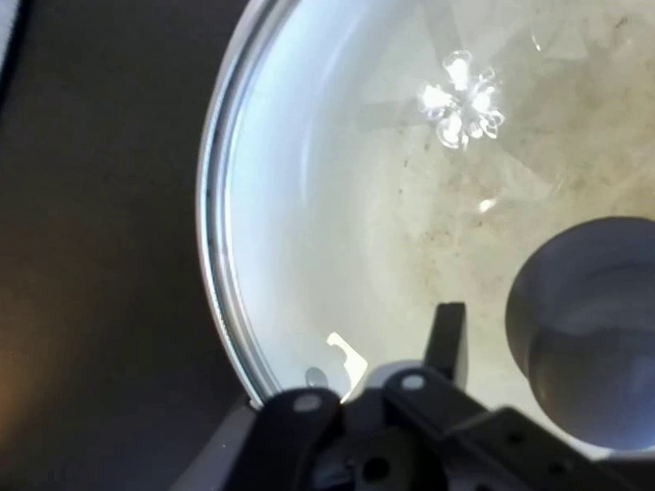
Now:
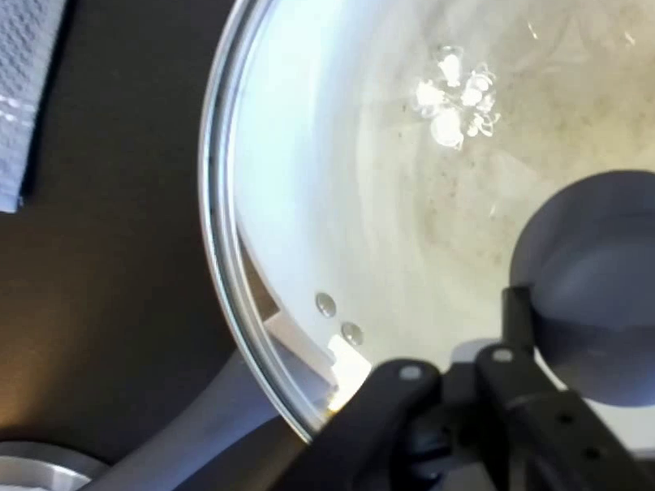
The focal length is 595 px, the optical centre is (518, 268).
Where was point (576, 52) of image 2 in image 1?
[596, 107]
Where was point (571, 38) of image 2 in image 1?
[591, 92]
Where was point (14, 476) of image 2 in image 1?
out of view
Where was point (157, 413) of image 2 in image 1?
[122, 476]
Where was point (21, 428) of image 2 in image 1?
out of view
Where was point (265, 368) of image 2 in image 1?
hidden
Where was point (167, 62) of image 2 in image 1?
[137, 106]
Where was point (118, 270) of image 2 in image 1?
[79, 327]
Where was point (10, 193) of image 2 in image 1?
out of view
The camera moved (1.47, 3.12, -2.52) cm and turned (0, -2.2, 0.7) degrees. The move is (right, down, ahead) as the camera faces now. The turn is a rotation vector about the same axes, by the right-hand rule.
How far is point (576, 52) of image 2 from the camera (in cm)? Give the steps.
Same point in image 1: (596, 107)
Lens distortion: small
Corrected for the turn = (596, 107) rotated by (0, 2.2, -0.7) degrees = (617, 105)
Parallax in y = 105 - 52 = 53 px
Pixels from centre = 105 - 268 = -163 px
Depth = (focal length * move down - pixels from centre * move ahead) / parallax = (595 * 3.12 - (-163) * (-2.52)) / 53 = (1856.4 - 410.76) / 53 = 1445.64 / 53 = 27.3 cm
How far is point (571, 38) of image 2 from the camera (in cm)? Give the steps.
Same point in image 1: (591, 92)
Lens distortion: small
Corrected for the turn = (591, 92) rotated by (0, 2.2, -0.7) degrees = (612, 90)
Parallax in y = 90 - 38 = 52 px
Pixels from centre = 90 - 268 = -178 px
Depth = (focal length * move down - pixels from centre * move ahead) / parallax = (595 * 3.12 - (-178) * (-2.52)) / 52 = (1856.4 - 448.56) / 52 = 1407.84 / 52 = 27.1 cm
